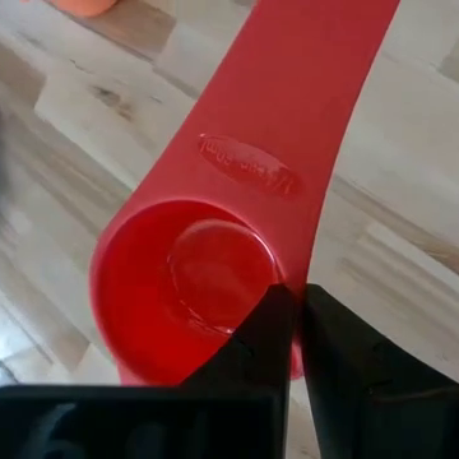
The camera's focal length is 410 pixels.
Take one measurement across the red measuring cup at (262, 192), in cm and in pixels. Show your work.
Actual size ≈ 4.1 cm
Opposite edges: (176, 135), (315, 228)
Size in pixels = √((315 - 176)² + (228 - 135)²) = 167 px
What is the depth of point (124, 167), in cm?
34.1
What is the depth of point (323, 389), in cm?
8.0
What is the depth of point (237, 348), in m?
0.069
